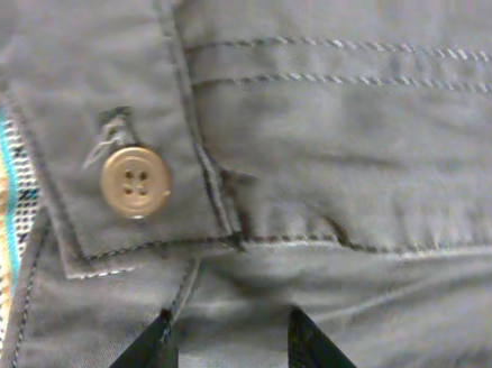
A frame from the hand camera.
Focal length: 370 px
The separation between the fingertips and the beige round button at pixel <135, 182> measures 0.046 metres.
